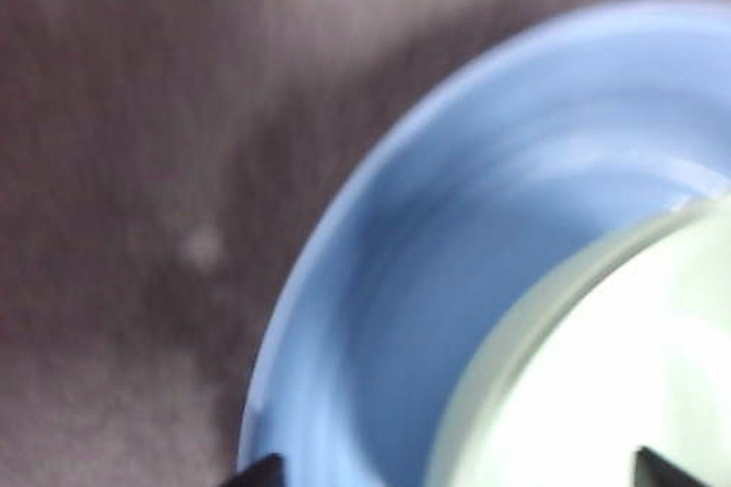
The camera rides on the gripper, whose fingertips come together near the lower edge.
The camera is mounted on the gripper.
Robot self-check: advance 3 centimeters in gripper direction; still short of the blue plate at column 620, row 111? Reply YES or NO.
YES.
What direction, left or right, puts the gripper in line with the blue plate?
right
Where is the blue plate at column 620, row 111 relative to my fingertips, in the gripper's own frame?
3.8 centimeters to the right, then 5.9 centimeters up, then 6.6 centimeters forward.
